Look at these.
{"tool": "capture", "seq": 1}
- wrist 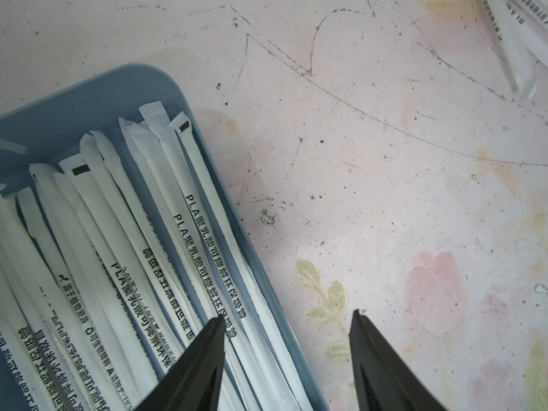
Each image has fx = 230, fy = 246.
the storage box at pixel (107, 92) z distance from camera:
14 centimeters
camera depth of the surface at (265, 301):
17 centimeters
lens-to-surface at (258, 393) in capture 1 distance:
17 centimeters
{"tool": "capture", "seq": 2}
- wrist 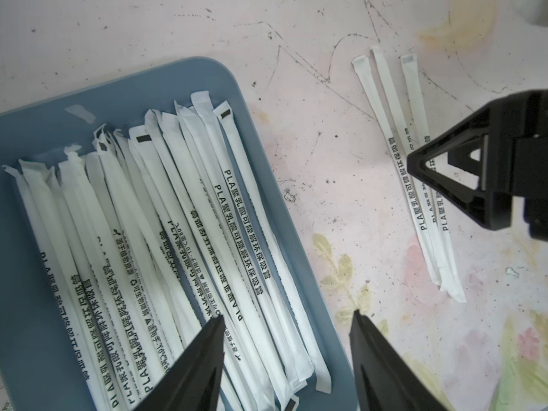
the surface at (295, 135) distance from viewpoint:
21 centimeters
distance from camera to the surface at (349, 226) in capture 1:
18 centimeters
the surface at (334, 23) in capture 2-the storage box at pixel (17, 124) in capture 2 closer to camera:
the storage box at pixel (17, 124) in capture 2
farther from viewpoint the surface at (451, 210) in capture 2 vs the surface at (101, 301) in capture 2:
the surface at (451, 210) in capture 2
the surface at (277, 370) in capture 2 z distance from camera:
19 centimeters
